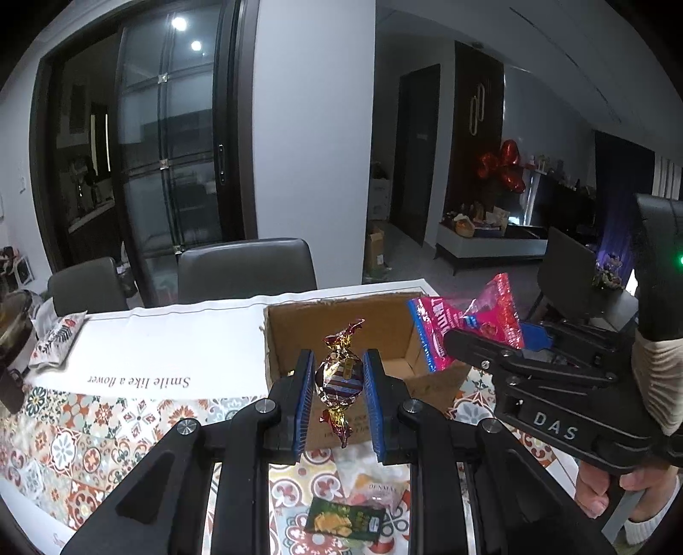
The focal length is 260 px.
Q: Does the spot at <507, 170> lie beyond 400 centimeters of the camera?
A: nope
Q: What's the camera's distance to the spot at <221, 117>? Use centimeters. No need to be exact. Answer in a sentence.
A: In this image, the depth of the spot at <221, 117> is roughly 100 centimeters.
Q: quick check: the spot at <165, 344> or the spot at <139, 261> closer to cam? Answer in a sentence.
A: Of the spot at <165, 344> and the spot at <139, 261>, the lower depth value goes to the spot at <165, 344>.
